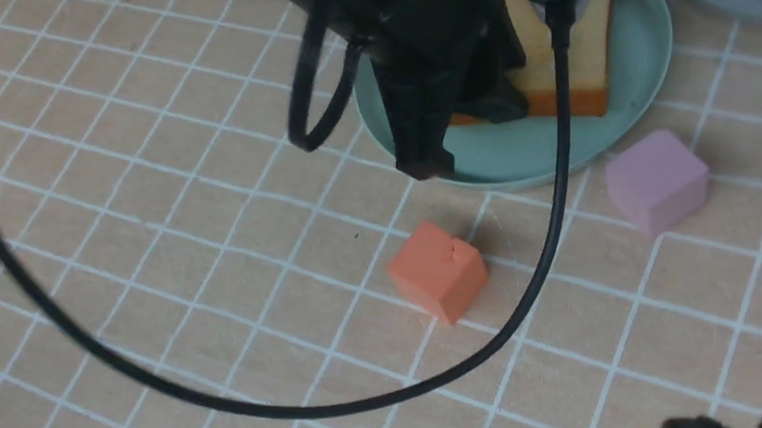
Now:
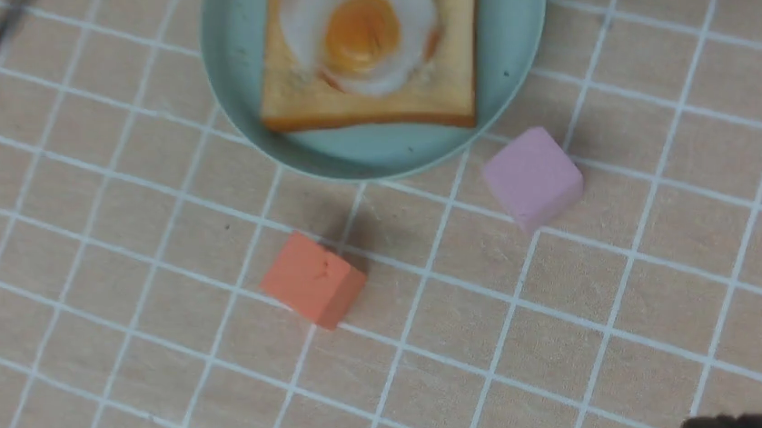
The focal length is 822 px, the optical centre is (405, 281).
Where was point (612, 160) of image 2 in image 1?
[735, 173]
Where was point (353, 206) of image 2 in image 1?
[477, 216]
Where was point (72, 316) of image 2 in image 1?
[203, 314]
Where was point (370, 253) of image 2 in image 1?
[491, 257]
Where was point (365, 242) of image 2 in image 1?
[487, 247]
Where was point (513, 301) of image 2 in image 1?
[636, 299]
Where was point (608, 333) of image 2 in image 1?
[738, 329]
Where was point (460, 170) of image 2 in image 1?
[582, 184]
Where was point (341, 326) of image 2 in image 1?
[460, 322]
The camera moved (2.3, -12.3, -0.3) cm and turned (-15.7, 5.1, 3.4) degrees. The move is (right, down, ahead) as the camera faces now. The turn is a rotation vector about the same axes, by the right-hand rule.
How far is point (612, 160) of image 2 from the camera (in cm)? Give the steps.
Match in image 1: (735, 173)
Lens distortion: small
Corrected for the turn = (735, 173) rotated by (15.7, -5.1, -3.4) degrees = (661, -82)
Disparity in y = -82 - 160 = -242 px
Pixels from centre = -82 - 281 = -363 px
Depth = (focal length × move down - pixels from centre × move ahead) / disparity = (822 × (-12.3) - (-363) × (-0.3)) / (-242) = (-10110.6 - 108.9) / (-242) = -10219.5 / (-242) = 42.2 cm
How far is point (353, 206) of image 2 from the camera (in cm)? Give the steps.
Match in image 1: (477, 216)
Lens distortion: small
Corrected for the turn = (477, 216) rotated by (15.7, -5.1, -3.4) degrees = (394, -23)
Disparity in y = -23 - 206 = -229 px
Pixels from centre = -23 - 281 = -304 px
Depth = (focal length × move down - pixels from centre × move ahead) / disparity = (822 × (-12.3) - (-304) × (-0.3)) / (-229) = (-10110.6 - 91.2) / (-229) = -10201.8 / (-229) = 44.5 cm
